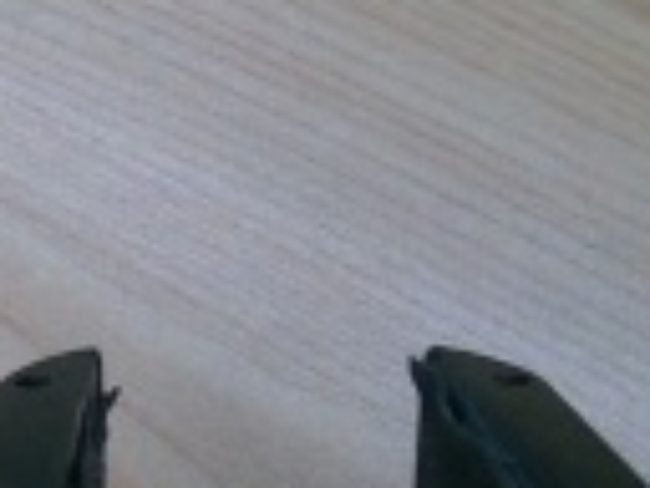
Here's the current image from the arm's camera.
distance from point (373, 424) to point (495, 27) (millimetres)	64
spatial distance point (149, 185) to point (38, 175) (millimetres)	16
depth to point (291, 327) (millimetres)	146
